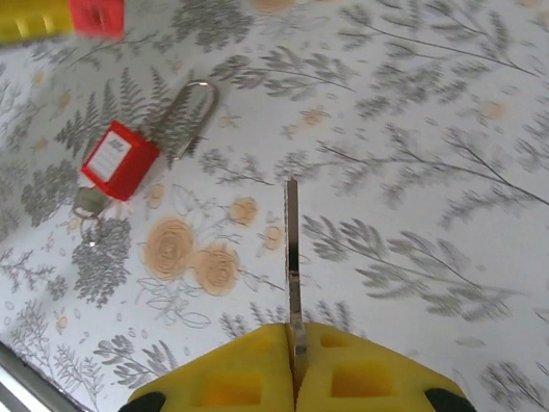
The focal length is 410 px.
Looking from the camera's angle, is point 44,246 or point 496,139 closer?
point 496,139

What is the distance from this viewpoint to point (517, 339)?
169 mm

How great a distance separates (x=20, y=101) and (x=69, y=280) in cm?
20.6

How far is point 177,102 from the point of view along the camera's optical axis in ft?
0.972

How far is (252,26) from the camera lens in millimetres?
283

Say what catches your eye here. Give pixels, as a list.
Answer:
- small key ring [92, 232]

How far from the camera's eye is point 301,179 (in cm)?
23.5

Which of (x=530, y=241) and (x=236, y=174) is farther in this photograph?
(x=236, y=174)

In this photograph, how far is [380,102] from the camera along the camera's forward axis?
22.4cm

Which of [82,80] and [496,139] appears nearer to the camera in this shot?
[496,139]

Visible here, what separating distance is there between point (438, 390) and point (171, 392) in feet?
0.138

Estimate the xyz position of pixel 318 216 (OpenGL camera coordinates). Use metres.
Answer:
(0.024, -0.006, -0.224)

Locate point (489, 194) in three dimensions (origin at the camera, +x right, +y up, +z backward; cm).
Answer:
(10.1, 0.6, -18.7)

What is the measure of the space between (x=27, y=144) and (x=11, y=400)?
209mm

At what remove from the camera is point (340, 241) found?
0.215 m

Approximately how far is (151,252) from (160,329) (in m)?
0.050

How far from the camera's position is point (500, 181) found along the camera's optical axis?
186 millimetres

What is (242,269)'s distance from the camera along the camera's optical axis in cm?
23.7
